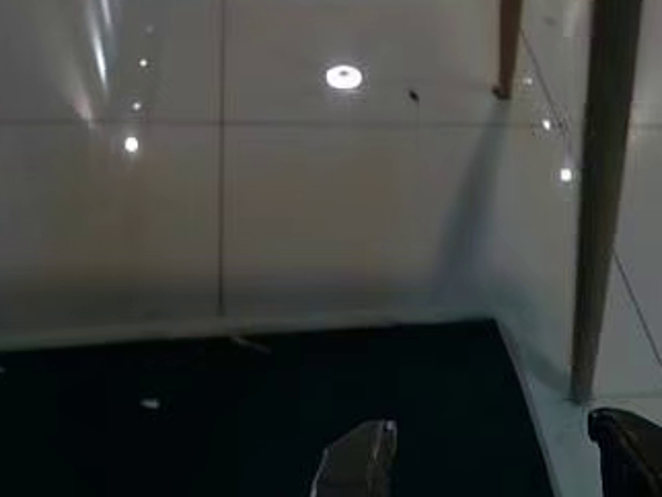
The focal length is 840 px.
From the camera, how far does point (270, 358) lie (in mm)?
967

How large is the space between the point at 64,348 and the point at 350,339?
0.319 meters

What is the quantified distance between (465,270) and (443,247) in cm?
4.7

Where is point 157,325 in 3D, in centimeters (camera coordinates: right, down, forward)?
(-19.9, 9.1, 99.8)

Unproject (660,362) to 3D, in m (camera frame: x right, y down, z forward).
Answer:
(0.405, 0.139, 0.986)

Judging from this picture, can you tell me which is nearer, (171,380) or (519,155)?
(171,380)

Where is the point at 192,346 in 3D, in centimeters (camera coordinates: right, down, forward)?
(-15.6, 11.3, 97.7)

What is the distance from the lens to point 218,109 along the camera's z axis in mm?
1293

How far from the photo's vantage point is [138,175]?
46.56 inches

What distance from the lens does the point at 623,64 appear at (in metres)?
0.708

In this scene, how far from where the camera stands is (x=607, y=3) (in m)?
0.684

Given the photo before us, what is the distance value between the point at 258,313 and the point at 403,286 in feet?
0.605

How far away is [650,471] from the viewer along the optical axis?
8.4cm

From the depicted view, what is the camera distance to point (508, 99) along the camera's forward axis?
53.05 inches

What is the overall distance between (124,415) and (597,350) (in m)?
0.517

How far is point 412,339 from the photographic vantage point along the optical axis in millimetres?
993

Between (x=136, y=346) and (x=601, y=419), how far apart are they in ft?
2.998

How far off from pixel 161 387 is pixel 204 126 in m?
0.462

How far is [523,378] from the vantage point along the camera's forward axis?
959 mm
